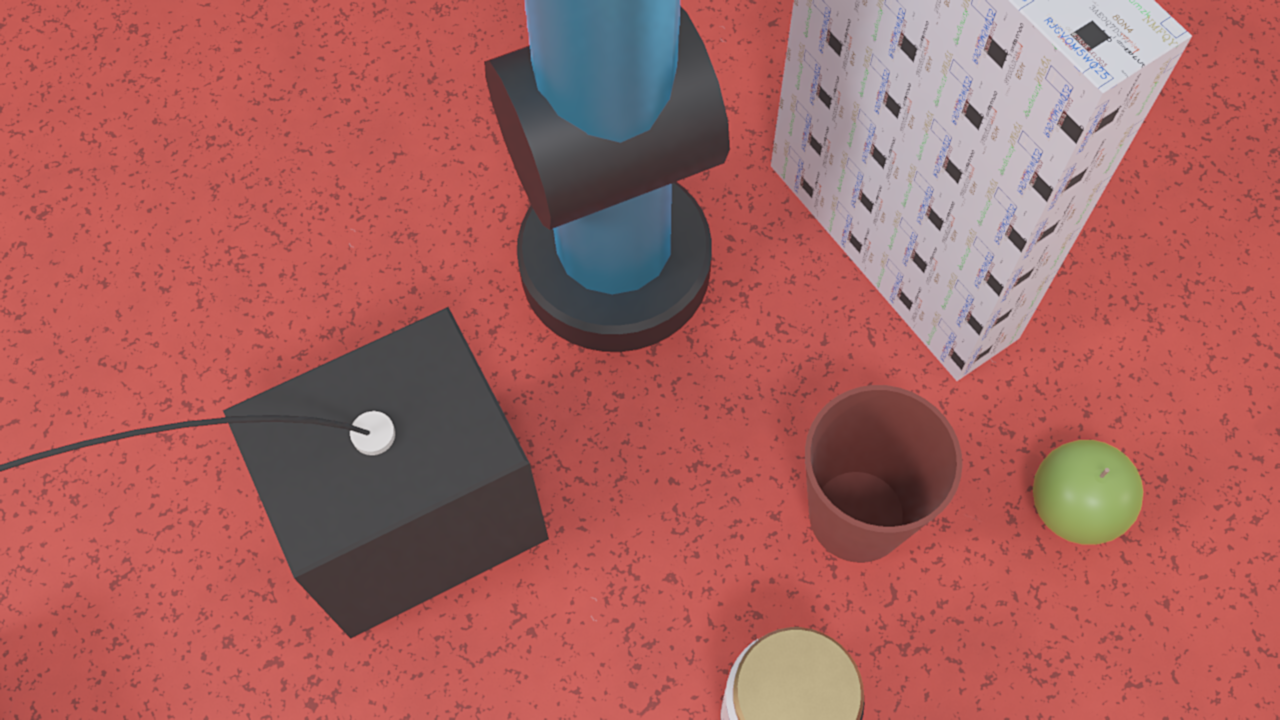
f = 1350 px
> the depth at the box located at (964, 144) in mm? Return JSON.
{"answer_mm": 689}
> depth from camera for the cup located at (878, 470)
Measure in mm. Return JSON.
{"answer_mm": 816}
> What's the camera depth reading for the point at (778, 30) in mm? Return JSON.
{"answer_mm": 966}
